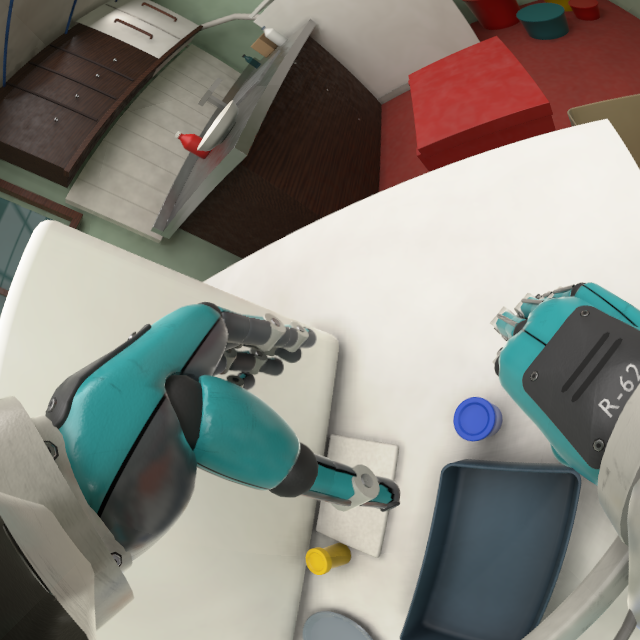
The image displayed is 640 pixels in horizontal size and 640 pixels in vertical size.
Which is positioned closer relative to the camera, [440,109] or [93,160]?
[440,109]

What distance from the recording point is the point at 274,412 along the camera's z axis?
0.210 feet

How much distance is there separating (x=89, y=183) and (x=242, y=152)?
4.362ft

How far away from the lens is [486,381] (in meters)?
0.279

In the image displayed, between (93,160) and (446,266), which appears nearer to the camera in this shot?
(446,266)

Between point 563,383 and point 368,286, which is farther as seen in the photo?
point 368,286

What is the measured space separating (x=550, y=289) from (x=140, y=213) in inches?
84.20

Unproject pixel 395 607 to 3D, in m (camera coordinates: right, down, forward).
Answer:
(0.091, 0.346, 0.237)

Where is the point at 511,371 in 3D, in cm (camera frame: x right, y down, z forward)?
(6.2, 1.7, 8.4)

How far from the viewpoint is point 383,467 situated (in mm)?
323

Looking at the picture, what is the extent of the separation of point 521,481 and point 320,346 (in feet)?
0.973

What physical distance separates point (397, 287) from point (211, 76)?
3073 mm

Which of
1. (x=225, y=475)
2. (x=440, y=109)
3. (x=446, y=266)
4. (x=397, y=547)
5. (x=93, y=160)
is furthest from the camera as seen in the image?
(x=93, y=160)

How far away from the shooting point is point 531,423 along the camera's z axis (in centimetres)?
22.9

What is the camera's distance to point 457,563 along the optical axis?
0.218 m

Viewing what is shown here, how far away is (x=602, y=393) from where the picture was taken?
0.150 feet

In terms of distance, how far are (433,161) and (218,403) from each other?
86.4 centimetres

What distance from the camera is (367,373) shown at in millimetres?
397

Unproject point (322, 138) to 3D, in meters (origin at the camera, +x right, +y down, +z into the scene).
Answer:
(0.014, -1.018, 1.480)

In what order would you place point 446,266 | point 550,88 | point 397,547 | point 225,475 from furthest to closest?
1. point 550,88
2. point 446,266
3. point 397,547
4. point 225,475

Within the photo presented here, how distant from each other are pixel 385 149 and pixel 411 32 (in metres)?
1.021

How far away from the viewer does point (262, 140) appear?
117.8 centimetres

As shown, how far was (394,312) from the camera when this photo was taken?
15.59 inches
